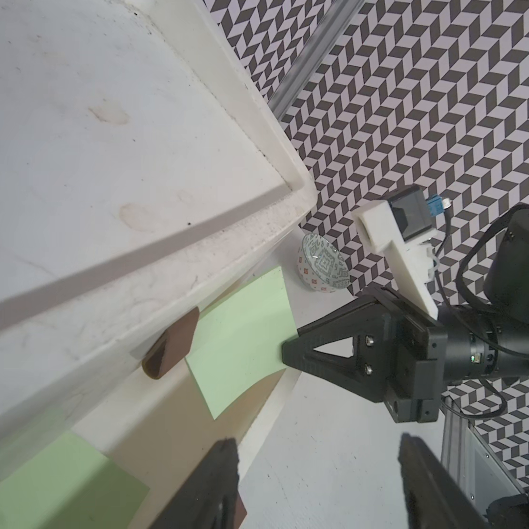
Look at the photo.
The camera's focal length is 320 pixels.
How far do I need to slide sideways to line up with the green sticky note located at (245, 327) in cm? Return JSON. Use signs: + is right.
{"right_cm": -4.2}
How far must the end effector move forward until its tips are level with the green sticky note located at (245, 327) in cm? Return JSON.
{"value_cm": 11.6}
